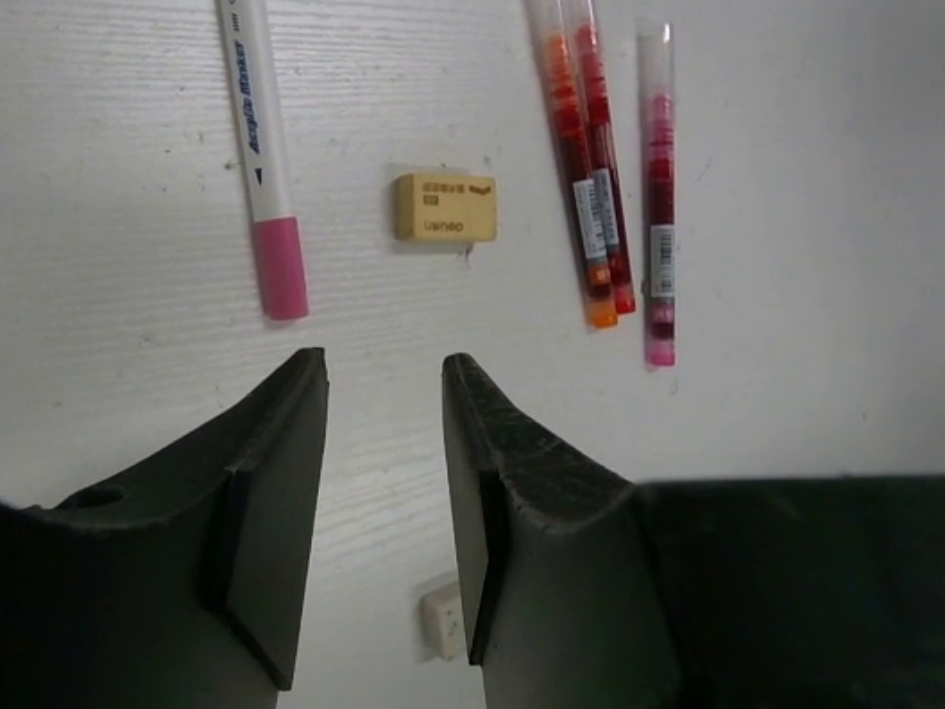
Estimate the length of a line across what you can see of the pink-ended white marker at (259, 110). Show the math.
Actual size ≈ 1.3 cm
Edges: (235, 114), (280, 107)
Size in pixels = sqrt((280 - 235)^2 + (114 - 107)^2) = 46 px
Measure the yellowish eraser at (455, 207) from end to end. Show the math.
Actual size ≈ 3.4 cm
Edges: (396, 207), (496, 207)
Size in pixels = 496 - 396 = 100 px
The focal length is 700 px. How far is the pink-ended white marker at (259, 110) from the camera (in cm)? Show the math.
Depth = focal length * actual size / size in pixels = 700 * 1.3 / 46 = 19.8 cm
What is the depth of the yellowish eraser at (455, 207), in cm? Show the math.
Depth = focal length * actual size / size in pixels = 700 * 3.4 / 100 = 23.8 cm
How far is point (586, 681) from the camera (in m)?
0.05
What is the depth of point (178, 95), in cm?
20.0
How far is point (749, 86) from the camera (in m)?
0.32
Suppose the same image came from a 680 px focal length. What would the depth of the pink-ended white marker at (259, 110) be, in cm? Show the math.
Depth = focal length * actual size / size in pixels = 680 * 1.3 / 46 = 19.2 cm
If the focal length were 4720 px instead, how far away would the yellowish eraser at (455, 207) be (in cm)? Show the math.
Depth = focal length * actual size / size in pixels = 4720 * 3.4 / 100 = 160.5 cm
